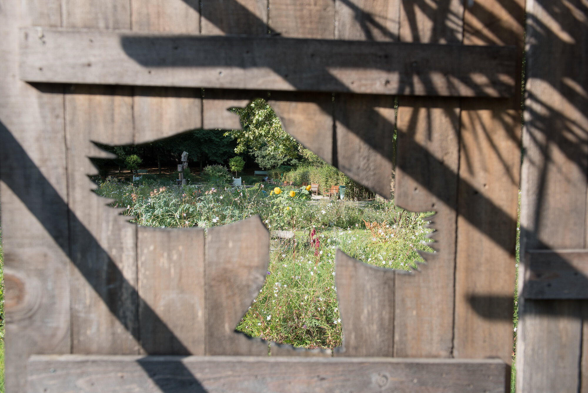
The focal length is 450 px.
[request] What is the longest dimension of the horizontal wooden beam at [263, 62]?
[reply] about 37.8 inches
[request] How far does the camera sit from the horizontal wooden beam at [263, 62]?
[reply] about 34.8 inches
